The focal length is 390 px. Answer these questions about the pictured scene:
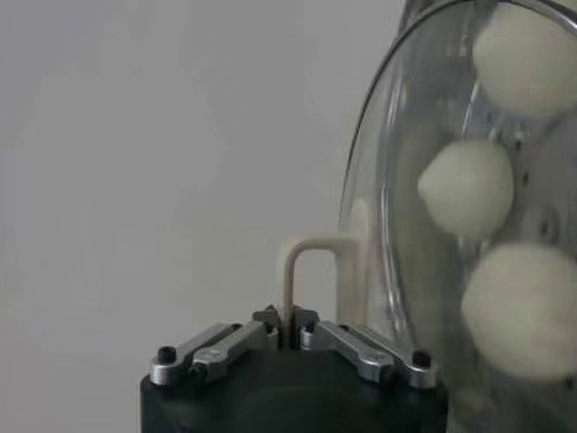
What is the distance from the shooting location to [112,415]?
1.736ft

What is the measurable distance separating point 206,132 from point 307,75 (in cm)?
14.5

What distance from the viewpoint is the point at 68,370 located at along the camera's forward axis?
0.517 metres

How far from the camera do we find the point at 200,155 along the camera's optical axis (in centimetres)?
49.0

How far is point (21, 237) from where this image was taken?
488 mm

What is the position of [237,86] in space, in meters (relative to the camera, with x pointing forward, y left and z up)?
(0.480, 0.064, 0.162)

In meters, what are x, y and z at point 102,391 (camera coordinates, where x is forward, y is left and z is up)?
(0.524, 0.260, -0.244)

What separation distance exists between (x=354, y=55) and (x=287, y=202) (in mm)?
201

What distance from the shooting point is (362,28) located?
47.9cm

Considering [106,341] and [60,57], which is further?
[106,341]

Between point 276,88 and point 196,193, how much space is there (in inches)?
6.57

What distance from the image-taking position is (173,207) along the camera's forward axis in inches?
19.60

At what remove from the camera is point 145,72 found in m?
0.468

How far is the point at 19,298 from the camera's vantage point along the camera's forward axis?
19.65 inches

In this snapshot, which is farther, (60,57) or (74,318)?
(74,318)

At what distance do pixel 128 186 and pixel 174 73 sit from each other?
0.154 meters

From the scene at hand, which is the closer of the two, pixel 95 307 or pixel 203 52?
pixel 203 52

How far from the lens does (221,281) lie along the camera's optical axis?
1.687 ft

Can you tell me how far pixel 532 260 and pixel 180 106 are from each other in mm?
406

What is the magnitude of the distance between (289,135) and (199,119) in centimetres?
11.6

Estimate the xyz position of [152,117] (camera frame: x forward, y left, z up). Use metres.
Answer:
(0.479, 0.172, 0.125)
